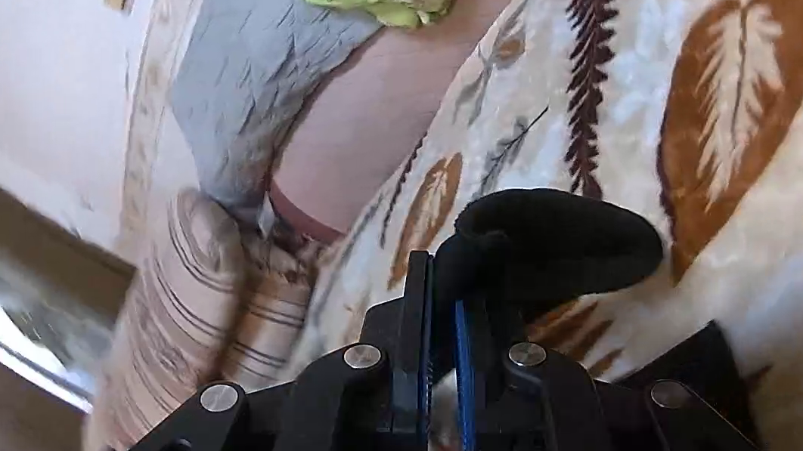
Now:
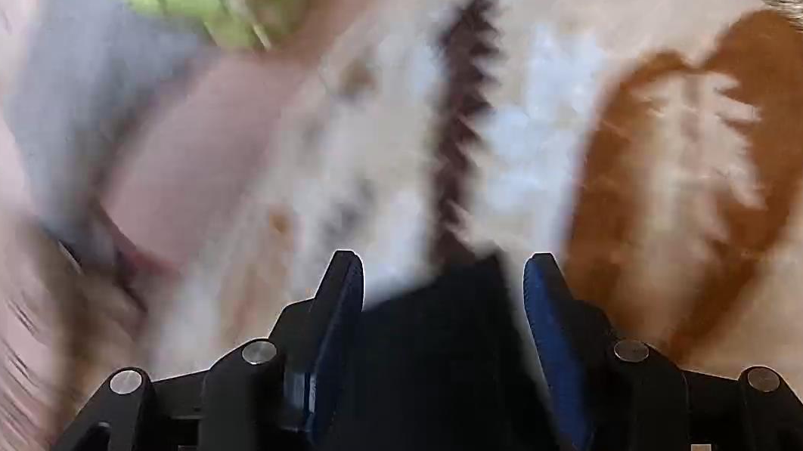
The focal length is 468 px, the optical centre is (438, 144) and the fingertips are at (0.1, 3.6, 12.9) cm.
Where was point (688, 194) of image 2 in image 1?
[739, 87]
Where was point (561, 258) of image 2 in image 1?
[660, 144]
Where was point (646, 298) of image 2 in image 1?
[714, 158]
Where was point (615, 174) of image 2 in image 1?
[694, 83]
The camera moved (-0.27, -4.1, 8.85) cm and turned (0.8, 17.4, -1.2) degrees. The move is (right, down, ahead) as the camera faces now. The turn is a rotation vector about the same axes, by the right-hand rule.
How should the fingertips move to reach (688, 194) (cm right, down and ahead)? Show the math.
Match in image 1: (739, 87)
Lens distortion: too large to triangulate
Depth ≈ 15.0 cm
Right of the camera ≈ 9.0 cm
Down from the camera ≈ 1.8 cm
From the fingertips = (right, down, depth) - fingertips = (9.0, 1.8, 15.0) - (0.1, 3.6, 12.9) = (8.9, -1.8, 2.1) cm
Between the fingers? no
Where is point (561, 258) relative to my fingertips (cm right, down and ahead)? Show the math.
Match in image 1: (660, 144)
Lens distortion: noticeable, but triangulation still works here
With the camera's turn undone = (660, 144) rotated by (-0.8, -17.4, 1.2) degrees = (504, 153)
Parallax in y = 153 - 258 = -105 px
Pixels from centre = 153 - 144 = 9 px
Depth = (focal length * move down - pixels from centre * move ahead) / parallax = (468 * (-4.1) - 9 * 8.85) / (-105) = (-1918.8 - 79.65) / (-105) = -1998.45 / (-105) = 19.0 cm
Right of the camera ≈ 5.2 cm
Down from the camera ≈ 4.9 cm
From the fingertips = (right, down, depth) - fingertips = (5.2, 4.9, 19.0) - (0.1, 3.6, 12.9) = (5.1, 1.3, 6.1) cm
Between the fingers? no
